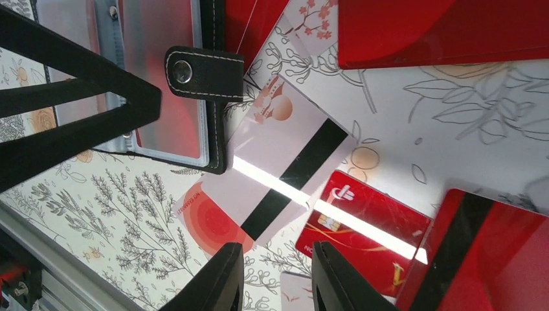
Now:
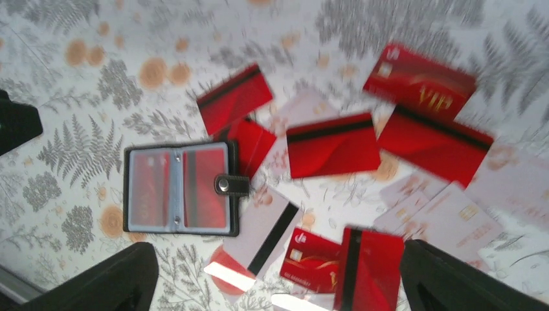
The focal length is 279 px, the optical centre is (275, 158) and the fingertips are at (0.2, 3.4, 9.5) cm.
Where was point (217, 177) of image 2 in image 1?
[170, 57]
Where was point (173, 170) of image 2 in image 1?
[106, 38]
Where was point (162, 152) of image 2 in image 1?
[82, 2]
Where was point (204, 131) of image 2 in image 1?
out of view
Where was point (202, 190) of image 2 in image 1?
[156, 79]
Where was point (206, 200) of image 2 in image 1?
[166, 102]
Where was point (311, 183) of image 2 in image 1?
[384, 81]
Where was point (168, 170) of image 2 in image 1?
[97, 36]
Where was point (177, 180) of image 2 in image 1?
[115, 54]
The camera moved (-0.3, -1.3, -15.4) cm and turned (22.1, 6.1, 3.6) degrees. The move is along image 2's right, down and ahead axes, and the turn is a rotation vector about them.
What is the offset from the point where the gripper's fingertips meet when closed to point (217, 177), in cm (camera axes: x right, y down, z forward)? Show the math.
In image 1: (170, 57)
Lens distortion: small
With the camera's turn undone = (170, 57) rotated by (-22.1, -6.1, -3.6) degrees = (139, 174)
Shift in x = 139 - 217 = -78 px
Pixels from centre = 139 - 275 = -136 px
Depth = (focal length * move right - pixels from centre * move ahead) / shift = (279 * (-0.3) - (-136) * (-15.4)) / (-78) = (-83.7 - 2094.4) / (-78) = -2178.1 / (-78) = 27.9 cm
Right of the camera = (x - centre x) * depth / focal length = (217 - 275) * 27.9 / 279 = -5.8 cm
Down from the camera = (y - centre y) * depth / focal length = (177 - 158) * 27.9 / 279 = 1.9 cm
From the fingertips = (right, down, depth) - fingertips = (-5.8, 1.9, 27.9) - (0.2, 3.4, 9.5) = (-6.0, -1.5, 18.4) cm
Between the fingers? no
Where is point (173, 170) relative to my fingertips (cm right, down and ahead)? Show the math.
In image 1: (106, 38)
Lens distortion: small
With the camera's turn undone = (106, 38) rotated by (-22.1, -6.1, -3.6) degrees = (74, 160)
Shift in x = 74 - 173 = -99 px
Pixels from centre = 74 - 275 = -201 px
Depth = (focal length * move right - pixels from centre * move ahead) / shift = (279 * (-0.3) - (-201) * (-15.4)) / (-99) = (-83.7 - 3095.4) / (-99) = -3179.1 / (-99) = 32.1 cm
Right of the camera ~ -11.9 cm
Down from the camera ~ 1.5 cm
From the fingertips = (right, down, depth) - fingertips = (-11.9, 1.5, 32.1) - (0.2, 3.4, 9.5) = (-12.1, -1.9, 22.6) cm
Between the fingers? no
